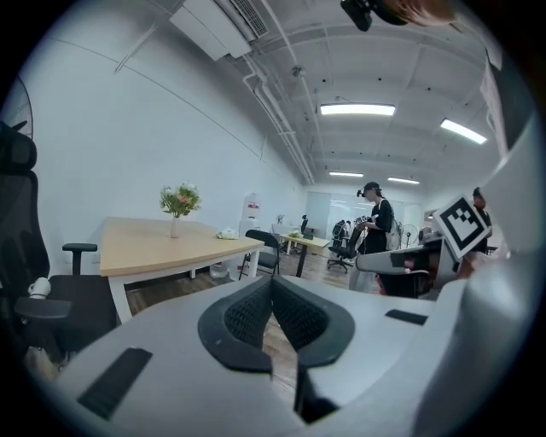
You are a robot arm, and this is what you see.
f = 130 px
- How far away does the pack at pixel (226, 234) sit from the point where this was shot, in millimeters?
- 910mm
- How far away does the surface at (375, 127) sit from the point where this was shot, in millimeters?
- 2413mm
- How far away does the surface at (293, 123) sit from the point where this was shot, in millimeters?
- 2606mm
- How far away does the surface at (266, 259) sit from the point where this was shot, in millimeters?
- 1572mm
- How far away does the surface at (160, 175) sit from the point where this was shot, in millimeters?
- 1017mm
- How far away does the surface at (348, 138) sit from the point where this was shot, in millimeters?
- 3243mm
